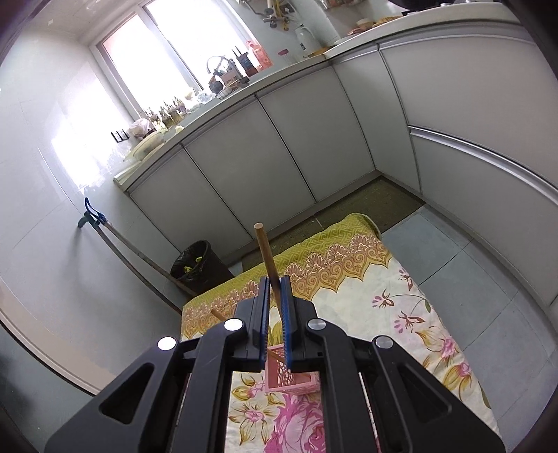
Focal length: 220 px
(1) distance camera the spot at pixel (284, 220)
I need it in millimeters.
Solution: ~1163 mm
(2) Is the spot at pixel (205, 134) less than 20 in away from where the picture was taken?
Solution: no
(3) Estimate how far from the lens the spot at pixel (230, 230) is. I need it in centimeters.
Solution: ~113.2 cm
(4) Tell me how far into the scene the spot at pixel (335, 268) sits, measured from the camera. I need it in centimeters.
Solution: ~47.4 cm
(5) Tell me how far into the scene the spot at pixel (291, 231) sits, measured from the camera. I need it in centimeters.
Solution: ~120.3 cm
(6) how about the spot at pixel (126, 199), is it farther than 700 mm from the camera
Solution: yes
